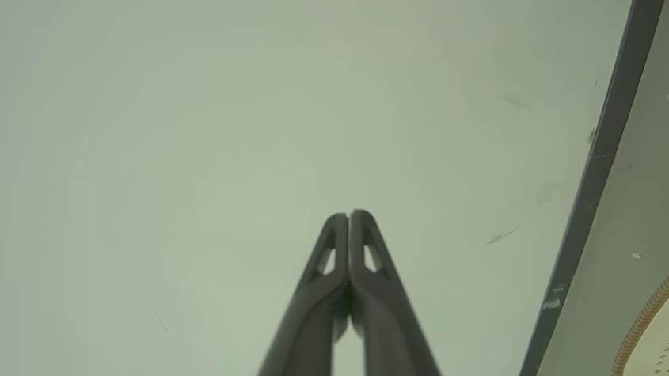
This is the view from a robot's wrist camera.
I'd like the distance from the camera to the spot at (399,151). Use inches. Answer: 23.7
Please report the distance between the lens and the spot at (498,85). Use inches. Answer: 22.1
Given the spot at (55,47) and the spot at (468,122), return the one farther from the camera. Answer: spot at (468,122)
What's the camera depth reading for the spot at (223,28)? Use inches. Answer: 18.8
Report the depth value at the spot at (450,90). Use inches. Answer: 22.0
How far back from the lens is the spot at (262,86)? Use inches. Answer: 20.5
